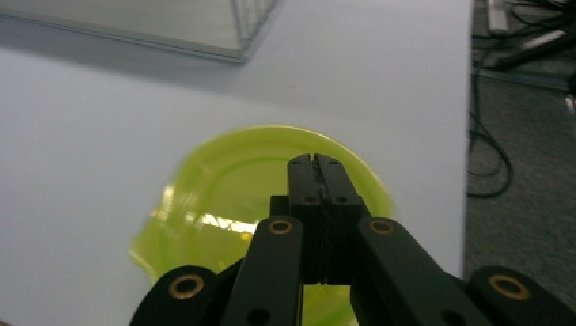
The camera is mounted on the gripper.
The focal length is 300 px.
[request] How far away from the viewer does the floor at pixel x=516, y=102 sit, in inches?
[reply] 43.4 inches
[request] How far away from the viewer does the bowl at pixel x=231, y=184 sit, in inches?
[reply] 8.0 inches
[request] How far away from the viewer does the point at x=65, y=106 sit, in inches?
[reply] 10.2 inches
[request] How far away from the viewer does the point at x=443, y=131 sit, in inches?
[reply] 9.0 inches
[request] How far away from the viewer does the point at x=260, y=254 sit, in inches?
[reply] 2.5 inches
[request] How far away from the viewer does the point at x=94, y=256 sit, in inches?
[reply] 7.4 inches
